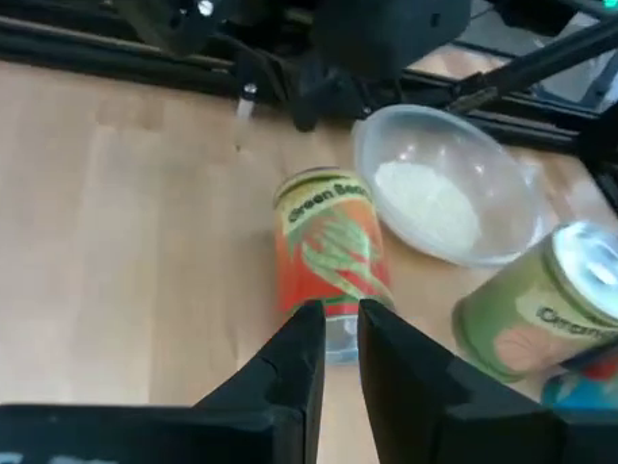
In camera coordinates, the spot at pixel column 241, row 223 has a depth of 30.3 cm.
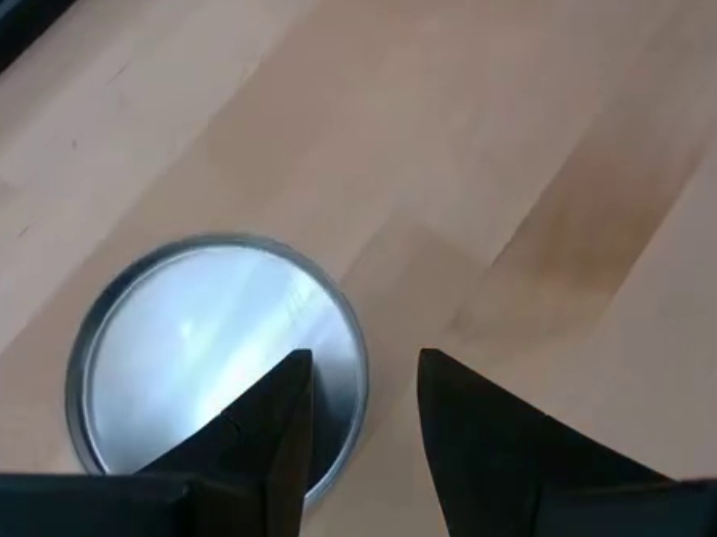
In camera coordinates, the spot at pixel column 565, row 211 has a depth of 23.2 cm.
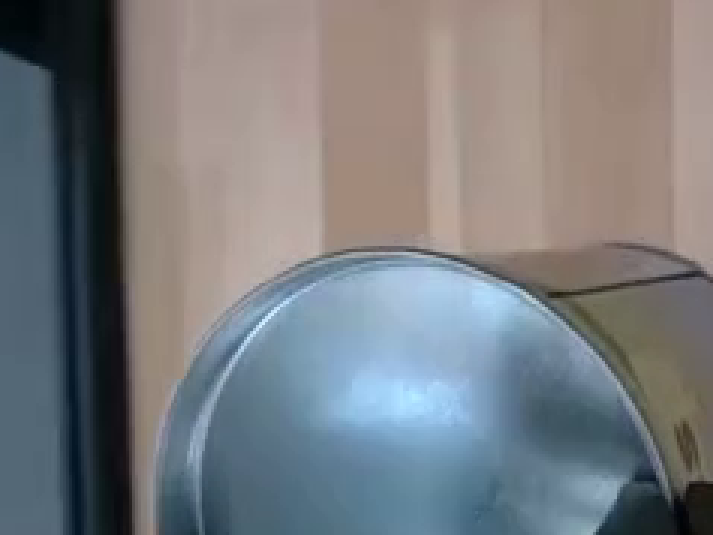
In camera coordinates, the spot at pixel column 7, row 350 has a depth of 170.5 cm.
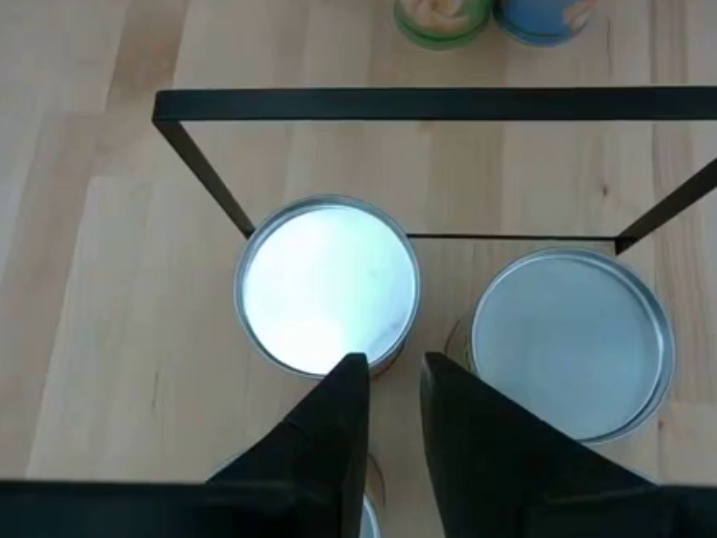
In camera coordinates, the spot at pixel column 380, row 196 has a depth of 35.1 cm.
